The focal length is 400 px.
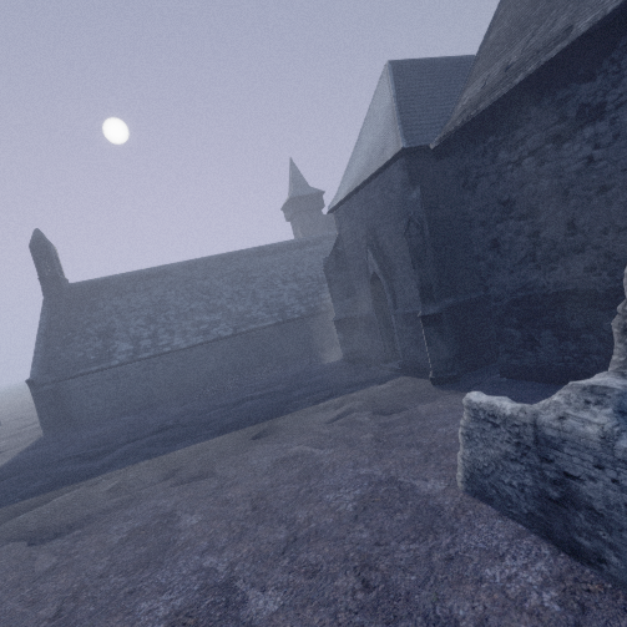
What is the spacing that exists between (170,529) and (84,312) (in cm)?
2366

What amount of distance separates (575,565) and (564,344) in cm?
662

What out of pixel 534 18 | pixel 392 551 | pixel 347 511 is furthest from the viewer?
pixel 534 18

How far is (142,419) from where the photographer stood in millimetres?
19737

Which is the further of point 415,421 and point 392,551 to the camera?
point 415,421

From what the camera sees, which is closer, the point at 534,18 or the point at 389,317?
the point at 534,18

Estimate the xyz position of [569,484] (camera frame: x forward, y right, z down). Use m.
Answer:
(4.15, 2.77, 1.86)

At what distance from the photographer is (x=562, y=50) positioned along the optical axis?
8.33 metres

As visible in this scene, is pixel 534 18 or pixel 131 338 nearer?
pixel 534 18

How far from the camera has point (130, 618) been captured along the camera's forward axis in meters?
5.15

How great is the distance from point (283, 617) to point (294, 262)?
93.5 ft

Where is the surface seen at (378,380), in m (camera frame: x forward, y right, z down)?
(15.45, 2.55, 2.69)

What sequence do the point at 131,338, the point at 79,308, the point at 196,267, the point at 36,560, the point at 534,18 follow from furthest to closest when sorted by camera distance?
the point at 196,267
the point at 79,308
the point at 131,338
the point at 534,18
the point at 36,560

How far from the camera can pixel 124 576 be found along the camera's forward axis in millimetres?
6212

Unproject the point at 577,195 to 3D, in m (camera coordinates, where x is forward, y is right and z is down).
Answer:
(8.58, 5.58, -2.46)

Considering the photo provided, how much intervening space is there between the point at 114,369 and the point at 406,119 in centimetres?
2058

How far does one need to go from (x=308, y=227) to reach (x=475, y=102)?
3635 cm

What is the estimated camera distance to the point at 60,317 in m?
26.6

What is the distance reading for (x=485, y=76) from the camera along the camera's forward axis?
10.6m

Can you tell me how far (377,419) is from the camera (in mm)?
10887

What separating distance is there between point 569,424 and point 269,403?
13255 mm

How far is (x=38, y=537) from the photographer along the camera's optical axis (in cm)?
857

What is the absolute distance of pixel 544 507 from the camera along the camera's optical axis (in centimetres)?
462
